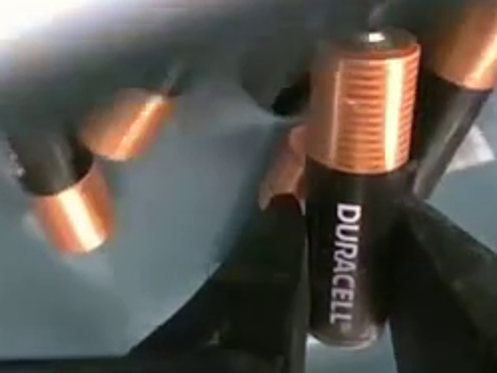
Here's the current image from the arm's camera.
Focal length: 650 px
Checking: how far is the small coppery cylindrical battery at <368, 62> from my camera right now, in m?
It's roughly 0.086 meters from the lens.
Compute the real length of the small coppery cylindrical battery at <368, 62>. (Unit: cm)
4.6 centimeters.
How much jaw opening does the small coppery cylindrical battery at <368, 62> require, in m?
Roughly 0.014 meters.
